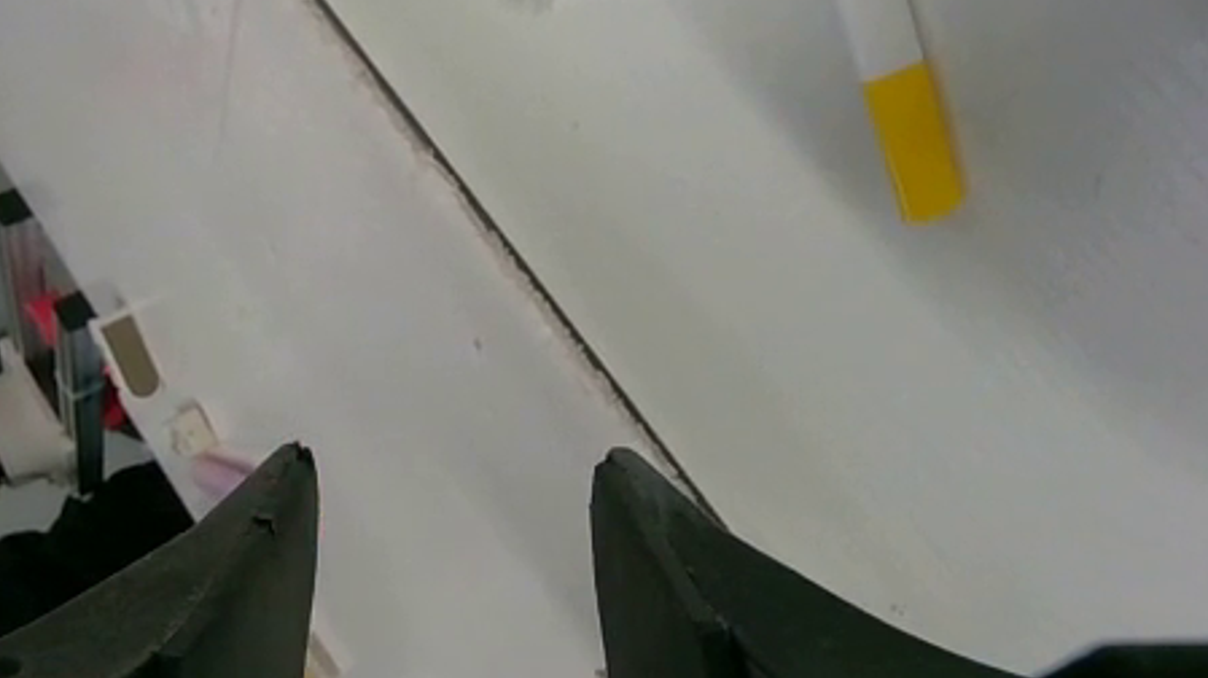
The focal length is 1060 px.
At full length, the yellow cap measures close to 1.2 inches.
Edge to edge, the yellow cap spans 0.5 inches.
